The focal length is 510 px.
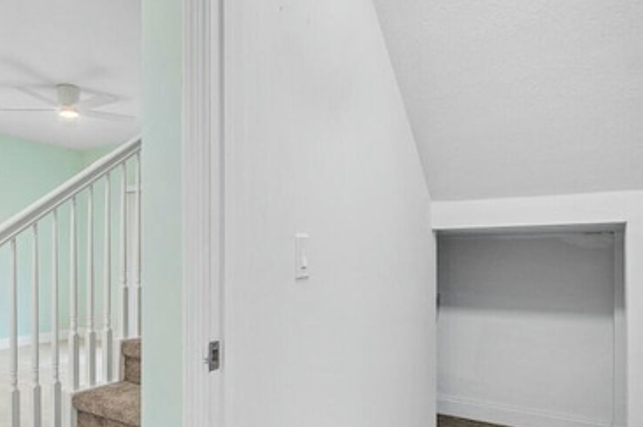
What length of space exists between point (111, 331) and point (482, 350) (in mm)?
2367

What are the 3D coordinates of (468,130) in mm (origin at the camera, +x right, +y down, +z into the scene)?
(588, -328, 2337)

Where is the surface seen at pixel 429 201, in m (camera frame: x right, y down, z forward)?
(0.51, -0.05, 2.72)

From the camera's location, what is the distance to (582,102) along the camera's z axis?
2.15 m

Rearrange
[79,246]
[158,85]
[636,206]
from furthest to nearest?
[79,246], [636,206], [158,85]

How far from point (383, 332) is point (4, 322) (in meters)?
5.25

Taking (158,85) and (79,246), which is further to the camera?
(79,246)

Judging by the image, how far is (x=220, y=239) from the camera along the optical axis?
104cm

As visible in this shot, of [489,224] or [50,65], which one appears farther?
[50,65]

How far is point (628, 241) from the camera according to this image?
7.83ft

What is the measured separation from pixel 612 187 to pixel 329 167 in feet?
4.77

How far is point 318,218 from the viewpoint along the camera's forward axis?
1.50 metres

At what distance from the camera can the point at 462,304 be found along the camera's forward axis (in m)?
3.53

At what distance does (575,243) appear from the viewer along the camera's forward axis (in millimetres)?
3287

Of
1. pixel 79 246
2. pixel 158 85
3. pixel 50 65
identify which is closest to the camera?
pixel 158 85

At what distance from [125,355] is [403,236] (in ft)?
4.38

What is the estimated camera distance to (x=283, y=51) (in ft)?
4.42

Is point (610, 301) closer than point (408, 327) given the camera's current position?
No

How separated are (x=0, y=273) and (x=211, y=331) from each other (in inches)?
223

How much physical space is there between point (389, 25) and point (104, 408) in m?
1.79

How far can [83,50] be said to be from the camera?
3.56m

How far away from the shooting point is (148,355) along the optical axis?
3.53 ft

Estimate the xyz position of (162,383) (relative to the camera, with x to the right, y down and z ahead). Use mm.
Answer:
(-350, 375, 1051)
